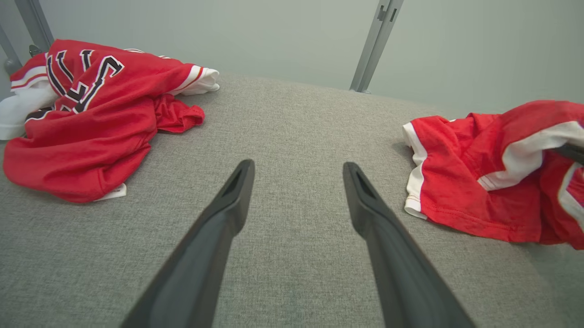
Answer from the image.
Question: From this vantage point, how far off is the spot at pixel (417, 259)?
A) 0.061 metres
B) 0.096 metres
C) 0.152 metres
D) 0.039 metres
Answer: A

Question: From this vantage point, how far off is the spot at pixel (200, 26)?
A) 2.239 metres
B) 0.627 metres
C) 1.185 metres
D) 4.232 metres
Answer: B

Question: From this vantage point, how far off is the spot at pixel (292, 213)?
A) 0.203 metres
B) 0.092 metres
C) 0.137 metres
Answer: A

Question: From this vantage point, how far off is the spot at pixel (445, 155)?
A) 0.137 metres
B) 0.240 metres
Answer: B

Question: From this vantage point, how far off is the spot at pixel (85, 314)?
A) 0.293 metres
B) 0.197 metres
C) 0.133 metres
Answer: C

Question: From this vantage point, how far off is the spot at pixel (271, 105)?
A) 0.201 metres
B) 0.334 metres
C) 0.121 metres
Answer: B

